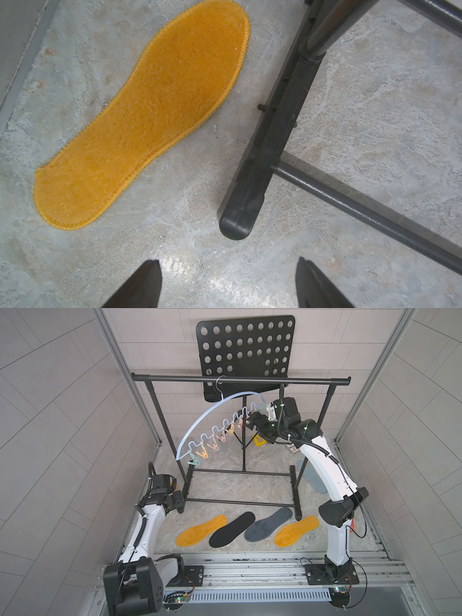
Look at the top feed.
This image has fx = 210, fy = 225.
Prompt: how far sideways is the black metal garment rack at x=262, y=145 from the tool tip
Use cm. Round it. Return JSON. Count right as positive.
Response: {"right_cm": 3}

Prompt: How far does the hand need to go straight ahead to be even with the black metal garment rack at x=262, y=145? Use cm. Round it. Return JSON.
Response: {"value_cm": 9}

